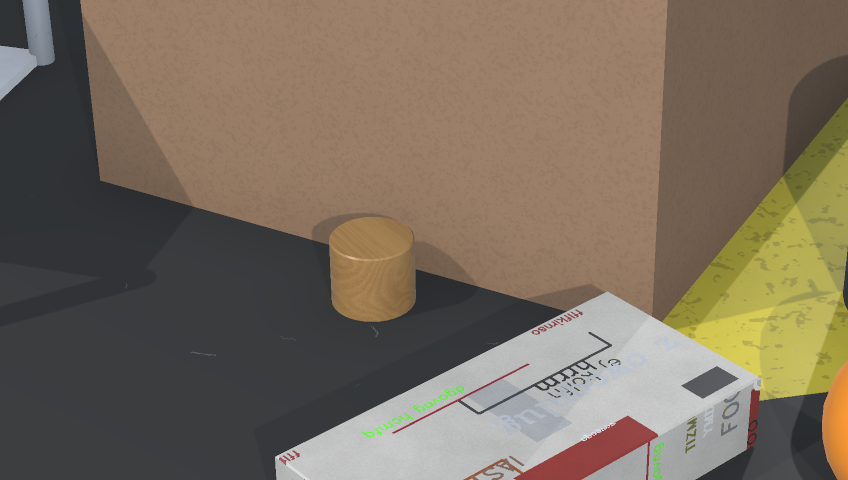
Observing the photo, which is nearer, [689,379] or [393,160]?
[689,379]

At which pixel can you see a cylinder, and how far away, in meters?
(372, 269), 0.901 meters

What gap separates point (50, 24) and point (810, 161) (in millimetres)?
422

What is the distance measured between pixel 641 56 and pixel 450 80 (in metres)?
0.094

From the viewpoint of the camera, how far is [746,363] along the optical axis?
2.899 ft

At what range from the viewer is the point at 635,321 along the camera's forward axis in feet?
2.793

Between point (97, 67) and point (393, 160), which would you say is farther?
point (97, 67)

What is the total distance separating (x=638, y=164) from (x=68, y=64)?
0.408 metres

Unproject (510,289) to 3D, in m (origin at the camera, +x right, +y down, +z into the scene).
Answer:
(0.039, 0.022, 0.931)

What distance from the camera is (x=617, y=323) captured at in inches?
33.48

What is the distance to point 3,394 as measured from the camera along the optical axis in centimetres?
87.3

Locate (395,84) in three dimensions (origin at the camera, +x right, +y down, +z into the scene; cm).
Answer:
(-1.3, -6.9, 91.0)

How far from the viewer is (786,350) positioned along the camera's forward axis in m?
0.892

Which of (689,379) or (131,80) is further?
(131,80)

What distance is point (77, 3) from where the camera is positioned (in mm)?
1217

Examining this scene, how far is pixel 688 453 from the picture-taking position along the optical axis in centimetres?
80.2

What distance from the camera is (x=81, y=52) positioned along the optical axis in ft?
3.803

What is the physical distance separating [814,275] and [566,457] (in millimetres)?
222
